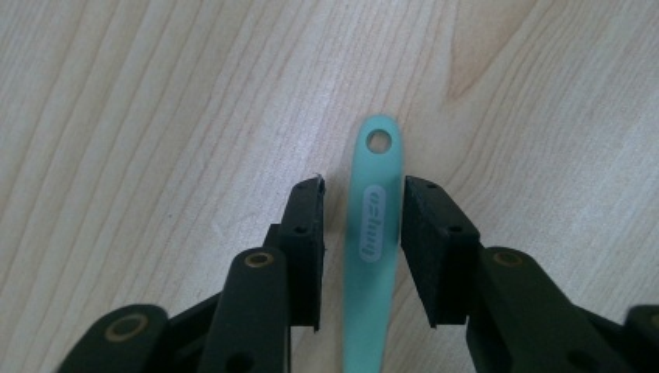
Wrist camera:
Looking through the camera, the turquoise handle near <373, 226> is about 3.8 inches away.
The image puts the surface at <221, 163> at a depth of 4.5 inches.
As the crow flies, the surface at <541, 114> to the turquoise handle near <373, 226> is 2.5 inches.
